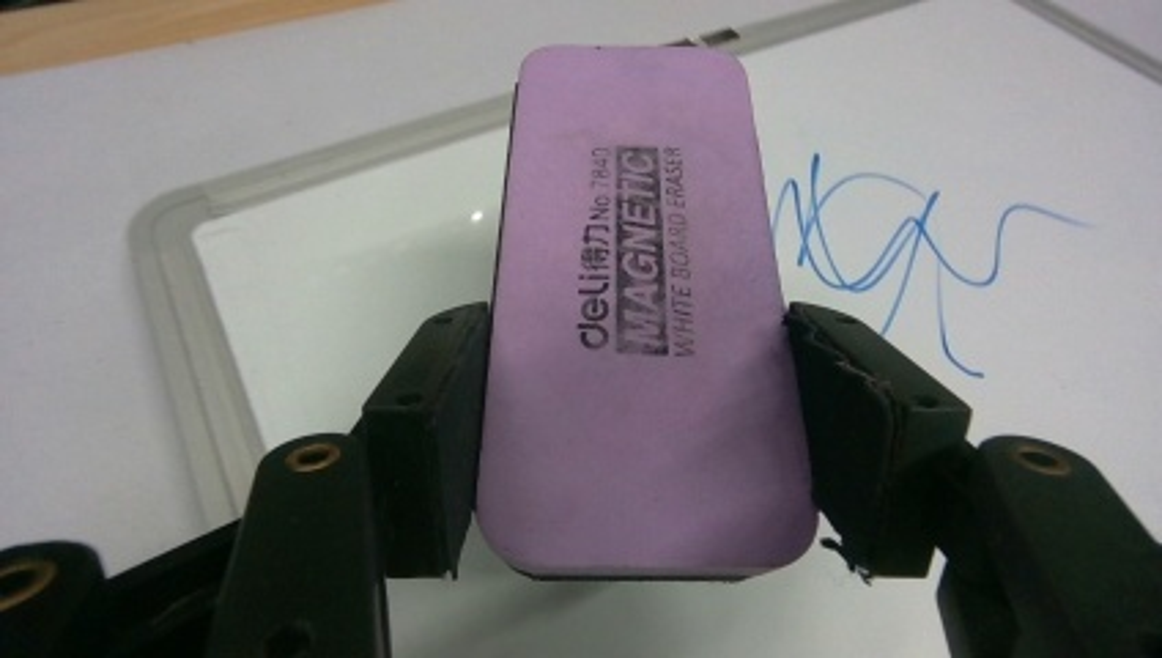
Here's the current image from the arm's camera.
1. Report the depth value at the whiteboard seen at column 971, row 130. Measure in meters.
0.258 meters.
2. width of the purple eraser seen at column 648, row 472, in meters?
0.046 meters.
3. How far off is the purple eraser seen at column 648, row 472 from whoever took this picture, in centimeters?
8.5 centimeters.
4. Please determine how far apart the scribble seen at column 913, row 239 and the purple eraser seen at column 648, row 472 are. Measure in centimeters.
18.1 centimeters.
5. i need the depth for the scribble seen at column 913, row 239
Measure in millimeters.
217 millimeters.
